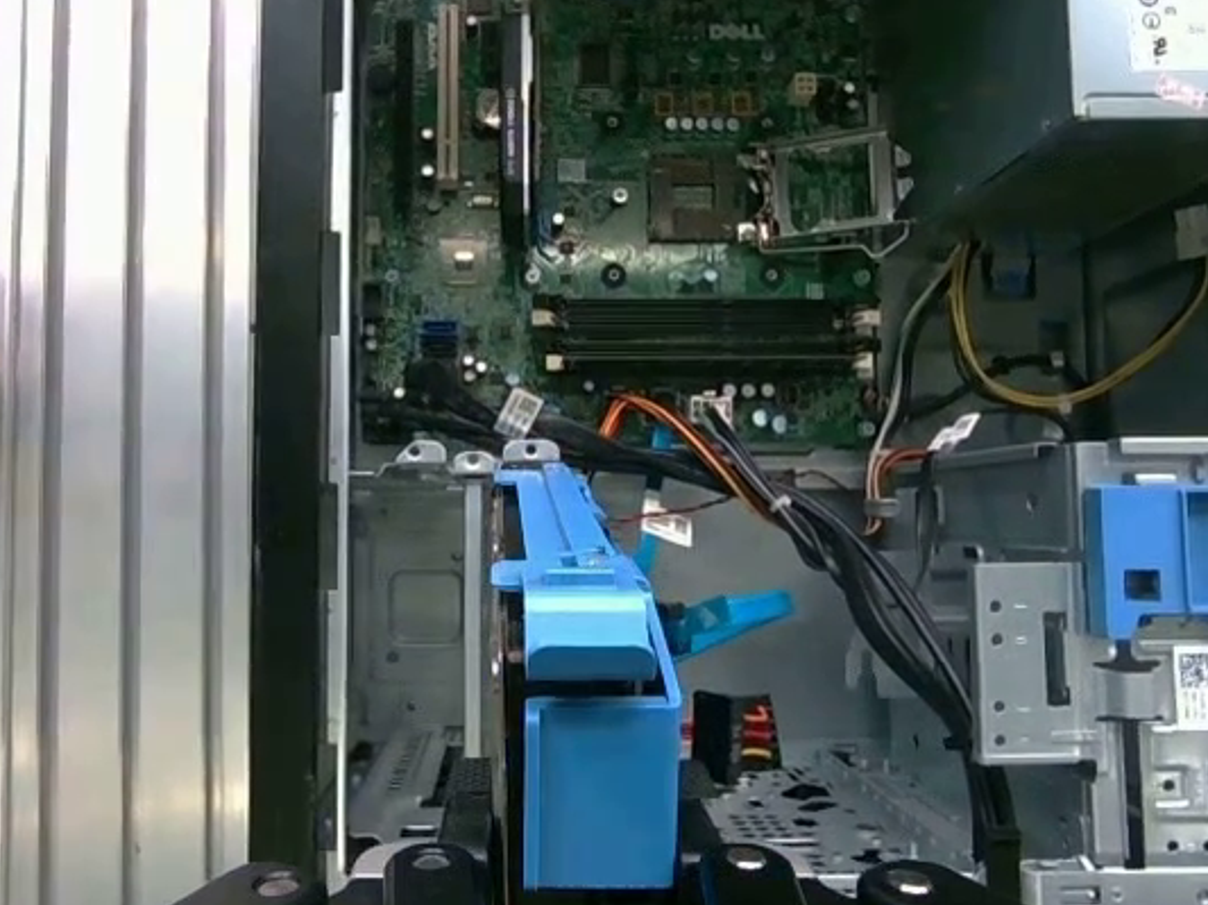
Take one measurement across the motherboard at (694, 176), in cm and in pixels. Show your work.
Real size ≈ 24.2 cm
Edge pixels: (366, 164), (889, 184)
Size in the image = √((889 - 366)² + (184 - 164)²) = 523 px
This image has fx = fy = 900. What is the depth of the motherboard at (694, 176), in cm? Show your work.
Depth = focal length · real size / size in the image = 900 · 24.2 / 523 = 41.6 cm
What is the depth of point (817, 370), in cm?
42.1
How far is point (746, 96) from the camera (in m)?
0.42
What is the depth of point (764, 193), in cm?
42.3
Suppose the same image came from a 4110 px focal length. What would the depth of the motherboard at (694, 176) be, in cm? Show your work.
Depth = focal length · real size / size in the image = 4110 · 24.2 / 523 = 190.2 cm
